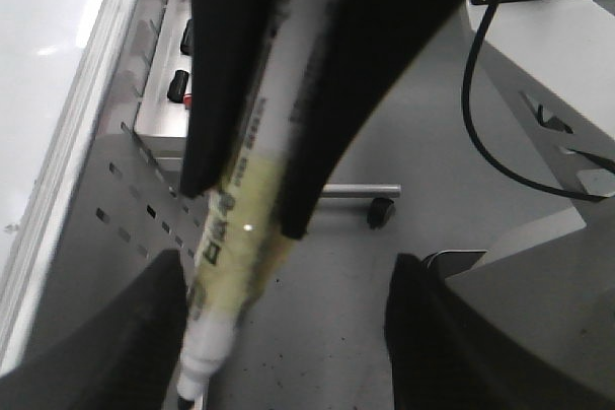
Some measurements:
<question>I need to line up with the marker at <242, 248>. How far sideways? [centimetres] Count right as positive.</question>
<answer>-1.1</answer>
